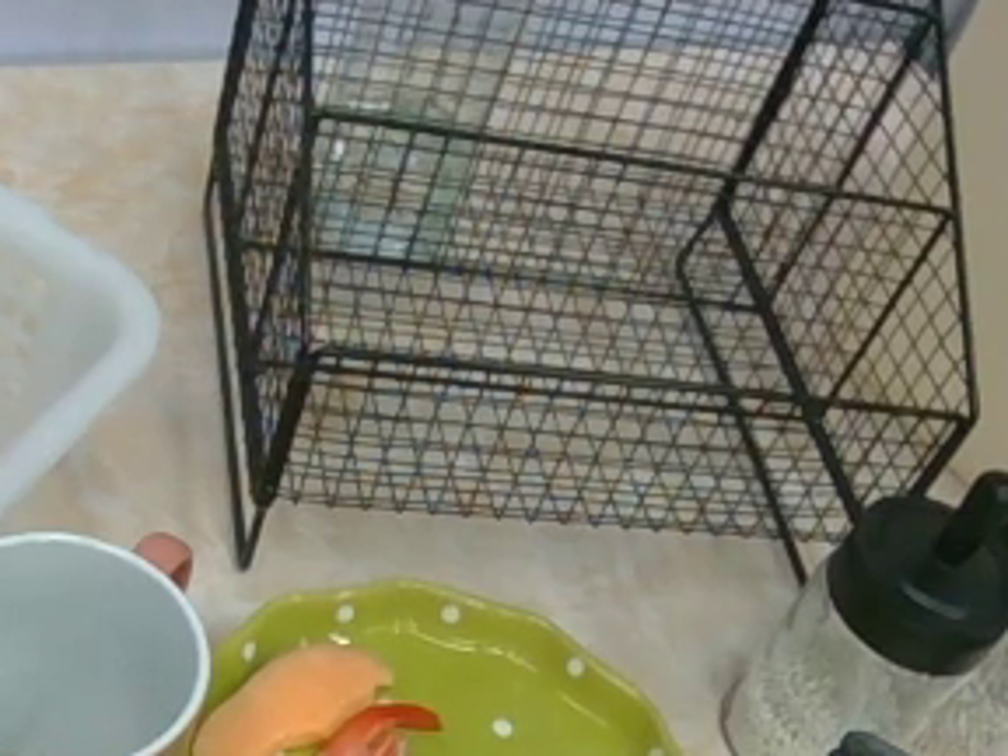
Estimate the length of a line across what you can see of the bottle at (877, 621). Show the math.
True size: about 5.8 cm
Endpoints: (819, 573), (953, 685)
Size in the image = sqrt((953 - 819)^2 + (685 - 573)^2) = 175 px
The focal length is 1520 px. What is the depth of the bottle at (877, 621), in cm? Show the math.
Depth = focal length * true size / size in the image = 1520 * 5.8 / 175 = 50.4 cm
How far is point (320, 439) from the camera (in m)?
0.62
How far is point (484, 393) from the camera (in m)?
0.67
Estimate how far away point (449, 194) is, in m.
0.74
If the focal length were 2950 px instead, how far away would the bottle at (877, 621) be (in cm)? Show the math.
Depth = focal length * true size / size in the image = 2950 * 5.8 / 175 = 97.8 cm
